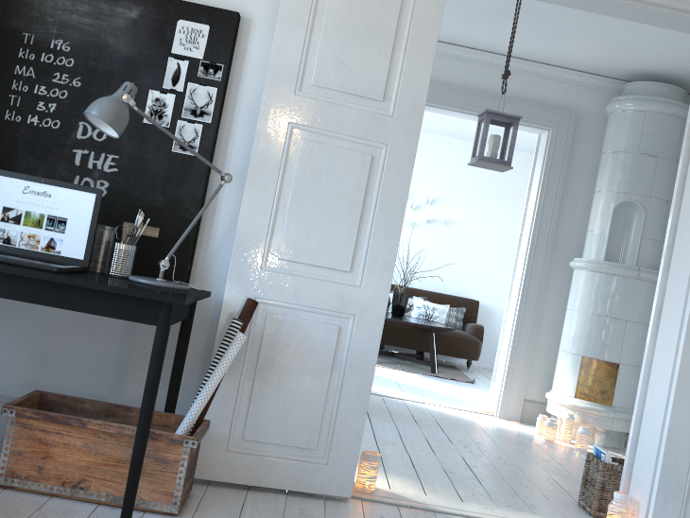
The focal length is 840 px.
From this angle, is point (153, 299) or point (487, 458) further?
point (487, 458)

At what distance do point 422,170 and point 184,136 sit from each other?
7.33 meters

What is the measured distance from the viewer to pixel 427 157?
10.6 m

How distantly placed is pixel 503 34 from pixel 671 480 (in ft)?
11.8

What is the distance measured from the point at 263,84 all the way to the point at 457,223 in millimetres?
7292

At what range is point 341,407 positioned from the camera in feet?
11.3

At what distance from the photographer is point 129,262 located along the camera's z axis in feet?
10.6

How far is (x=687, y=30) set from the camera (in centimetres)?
377

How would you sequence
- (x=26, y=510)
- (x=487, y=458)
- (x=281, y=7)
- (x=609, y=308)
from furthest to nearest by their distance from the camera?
1. (x=609, y=308)
2. (x=487, y=458)
3. (x=281, y=7)
4. (x=26, y=510)

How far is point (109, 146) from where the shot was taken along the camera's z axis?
11.4 ft

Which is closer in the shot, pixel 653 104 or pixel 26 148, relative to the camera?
pixel 26 148

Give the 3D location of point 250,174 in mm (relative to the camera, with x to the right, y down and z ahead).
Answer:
(-374, -338, 3360)

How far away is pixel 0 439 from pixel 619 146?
15.3 ft

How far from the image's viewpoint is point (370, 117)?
3.44m

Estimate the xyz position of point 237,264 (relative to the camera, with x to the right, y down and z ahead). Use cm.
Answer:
(-43, 2, 336)

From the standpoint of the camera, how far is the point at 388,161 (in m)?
3.46

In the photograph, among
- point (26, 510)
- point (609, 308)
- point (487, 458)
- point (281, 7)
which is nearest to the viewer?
point (26, 510)

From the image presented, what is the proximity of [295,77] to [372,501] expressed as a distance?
5.89 feet

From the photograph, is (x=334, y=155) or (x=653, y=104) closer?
(x=334, y=155)

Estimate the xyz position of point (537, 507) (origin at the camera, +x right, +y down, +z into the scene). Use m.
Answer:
(0.92, 1.18, 3.97)

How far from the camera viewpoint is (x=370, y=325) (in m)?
3.47

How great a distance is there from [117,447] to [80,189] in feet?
3.11

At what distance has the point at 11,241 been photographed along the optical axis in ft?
10.3
